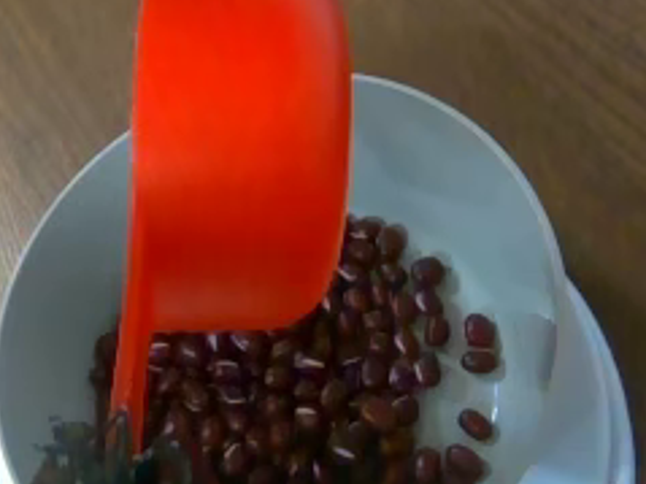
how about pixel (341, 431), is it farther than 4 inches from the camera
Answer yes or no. Yes.
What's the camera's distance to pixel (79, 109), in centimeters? 34.4 centimeters.
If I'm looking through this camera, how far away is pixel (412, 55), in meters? 0.316 meters.
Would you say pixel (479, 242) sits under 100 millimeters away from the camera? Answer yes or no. No.
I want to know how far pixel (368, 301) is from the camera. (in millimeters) 221 millimeters.
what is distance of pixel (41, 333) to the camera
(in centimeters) 20.1 centimeters.
